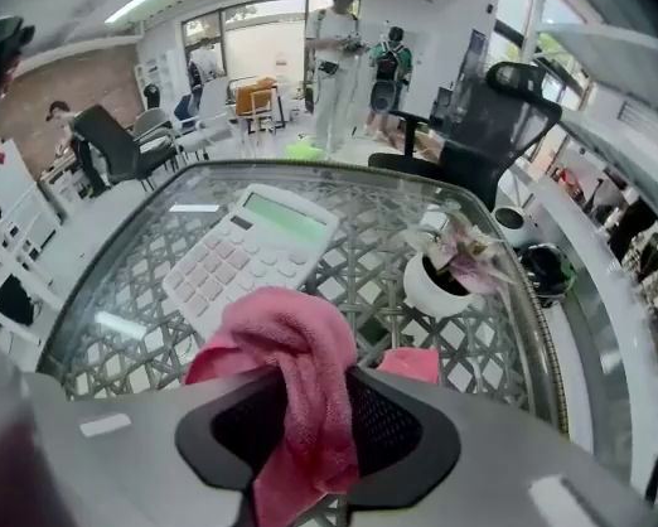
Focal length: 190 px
What's the depth to the small potted plant at 458,269?
[A] 0.055 m [B] 0.112 m [C] 0.027 m
B
How much farther than the pink cloth at 291,339 is pixel 473,356 from the camera?
[A] 0.066 m [B] 0.037 m
A
Can you tell me whether the white calculator at 248,256 or pixel 464,194 is closer to the camera?
[A] pixel 464,194 [B] the white calculator at 248,256
B
How far does pixel 405,341 lie from the point of view of this shot?
[A] 0.160 m [B] 0.093 m
A
Could you estimate how far pixel 140,255 is from the camera?
[A] 0.526 m [B] 0.374 m [C] 0.266 m [D] 0.189 m
D
Quick one: depth of pixel 231,289?
[A] 0.143 m [B] 0.214 m
A
How far does pixel 230,257 lie from the point of view of this shot?
[A] 0.040 m [B] 0.158 m [C] 0.313 m [D] 0.080 m
B
Please compute the straight-line distance between pixel 405,341 and the small potted plant at 458,269.
[A] 0.084 m [B] 0.060 m [C] 0.166 m [D] 0.118 m
A
